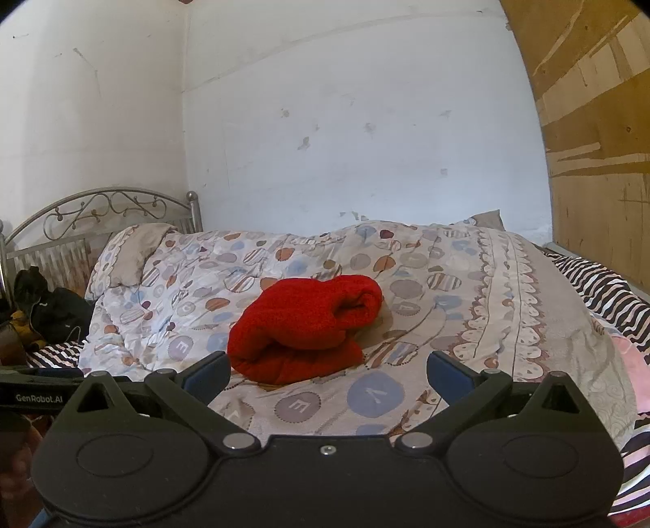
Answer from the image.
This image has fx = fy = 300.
viewer distance to the scuffed white wall at (366, 122): 1.54 m
the curly metal headboard at (106, 211) z distance from camera: 1.36 m
the red garment at (305, 329) observed depth: 0.37 m
pixel (421, 72) depth: 1.35 m
pixel (358, 49) vs pixel (132, 425) depth delta: 1.37 m
